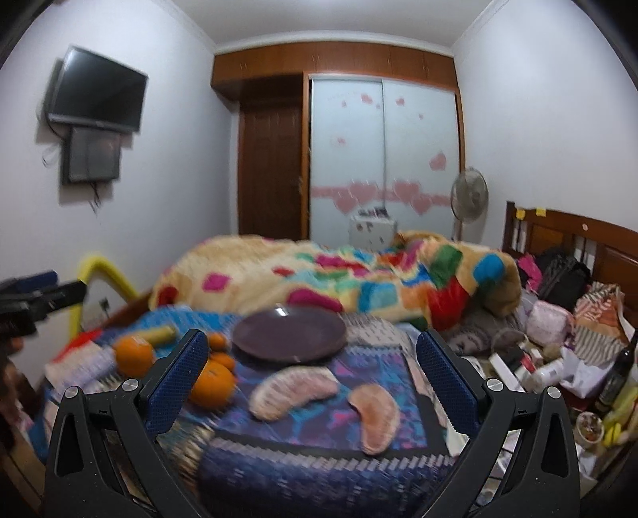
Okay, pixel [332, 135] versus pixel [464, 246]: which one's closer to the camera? Pixel [464, 246].
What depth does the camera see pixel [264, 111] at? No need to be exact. Approximately 256 centimeters.
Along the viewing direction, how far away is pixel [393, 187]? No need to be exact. Approximately 208 centimeters.
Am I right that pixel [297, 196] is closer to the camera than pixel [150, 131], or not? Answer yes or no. No.
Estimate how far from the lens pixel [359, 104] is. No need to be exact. Approximately 192 centimeters.
